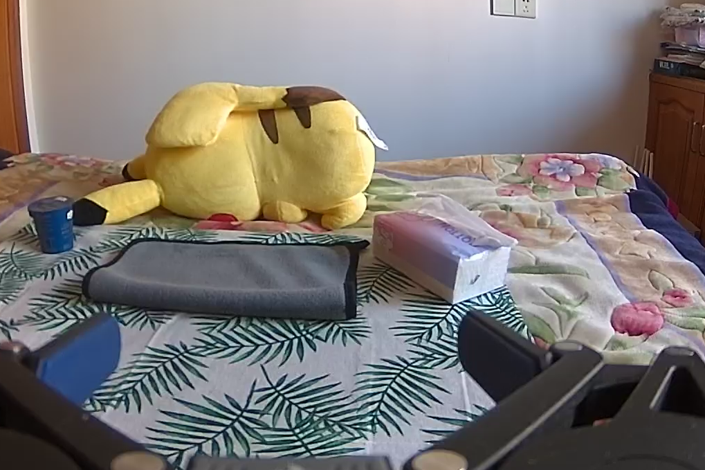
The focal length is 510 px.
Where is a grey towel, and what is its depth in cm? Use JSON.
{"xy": [156, 273], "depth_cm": 56.1}
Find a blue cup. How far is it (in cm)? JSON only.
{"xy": [52, 214], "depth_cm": 62.1}
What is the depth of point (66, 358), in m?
0.093
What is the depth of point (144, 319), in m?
0.484
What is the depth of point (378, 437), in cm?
32.7
